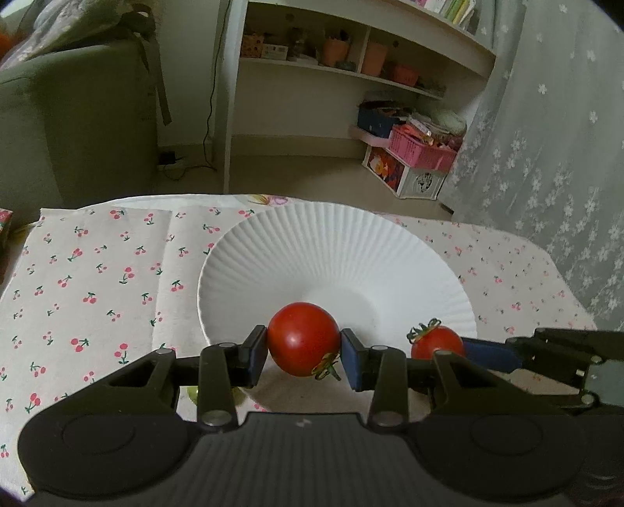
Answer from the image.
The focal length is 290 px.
Can you tell me whether the spot at pixel (438, 116) or the spot at pixel (489, 292) is closer to the camera?
(1) the spot at pixel (489, 292) (2) the spot at pixel (438, 116)
(1)
In this picture, how far from the camera is the spot at pixel (349, 38)?
(1) 23.1 inches (2) 33.2 inches
(2)
From the viewpoint of this shot, is the spot at pixel (323, 332) under 13 inches away?
(1) No (2) Yes
(2)
Taking the spot at pixel (438, 347) as the reference, how far behind it is the spot at pixel (342, 82) in depth?
(1) 57.8 inches (2) 36.4 inches (3) 22.9 inches
(2)
Can you estimate how far the spot at pixel (438, 347) is from the spot at pixel (438, 116)?
(1) 48.6 inches (2) 89.9 inches
(1)
Camera-to-spot at pixel (457, 162) range?
(1) 64.8 inches (2) 38.5 inches
(2)
What's the distance between the spot at pixel (489, 292) and the spot at pixel (323, 332)?
(1) 10.7 inches (2) 5.9 inches
(1)
